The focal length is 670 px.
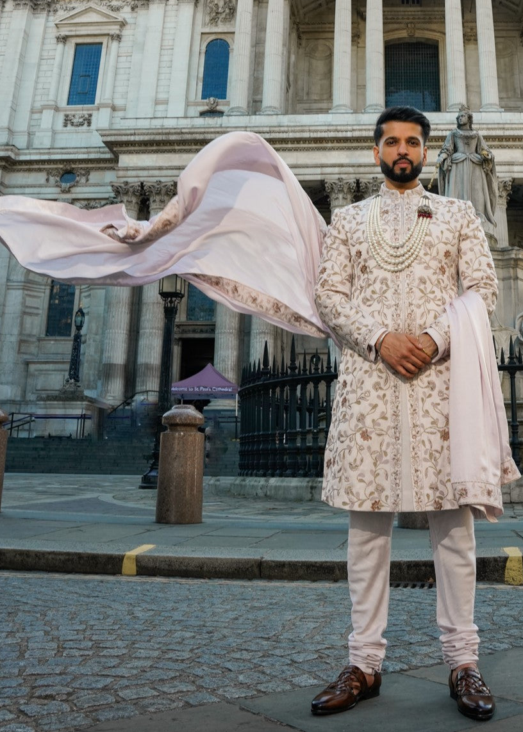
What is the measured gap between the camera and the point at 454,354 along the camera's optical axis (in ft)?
7.92

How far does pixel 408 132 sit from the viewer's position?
8.73 feet

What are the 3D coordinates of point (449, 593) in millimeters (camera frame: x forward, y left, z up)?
(2396, -678, -822)

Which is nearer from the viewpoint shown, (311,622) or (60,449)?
(311,622)

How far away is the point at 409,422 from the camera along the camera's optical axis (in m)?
2.48

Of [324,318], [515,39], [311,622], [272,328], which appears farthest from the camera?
[515,39]

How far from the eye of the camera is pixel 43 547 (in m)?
5.32

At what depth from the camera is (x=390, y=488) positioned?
242 cm

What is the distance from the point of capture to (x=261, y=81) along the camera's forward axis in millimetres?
33838

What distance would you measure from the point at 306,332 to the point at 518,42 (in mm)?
39417

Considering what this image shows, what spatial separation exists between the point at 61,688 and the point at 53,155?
35.1 metres

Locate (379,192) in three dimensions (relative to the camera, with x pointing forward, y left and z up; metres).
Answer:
(2.96, -0.52, 0.77)

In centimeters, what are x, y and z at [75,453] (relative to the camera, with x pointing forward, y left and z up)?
(2083, 583, -275)

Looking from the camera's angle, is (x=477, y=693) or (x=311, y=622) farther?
(x=311, y=622)

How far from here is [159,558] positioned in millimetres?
5005

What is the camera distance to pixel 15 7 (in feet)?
120

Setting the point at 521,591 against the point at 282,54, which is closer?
the point at 521,591

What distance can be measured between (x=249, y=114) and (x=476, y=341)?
3087 cm

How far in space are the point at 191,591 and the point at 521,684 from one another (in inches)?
96.0

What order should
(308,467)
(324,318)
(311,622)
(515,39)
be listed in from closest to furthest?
1. (324,318)
2. (311,622)
3. (308,467)
4. (515,39)

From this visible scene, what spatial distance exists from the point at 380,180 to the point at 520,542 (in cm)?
2521

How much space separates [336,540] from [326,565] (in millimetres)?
829

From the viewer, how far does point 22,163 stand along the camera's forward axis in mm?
34060
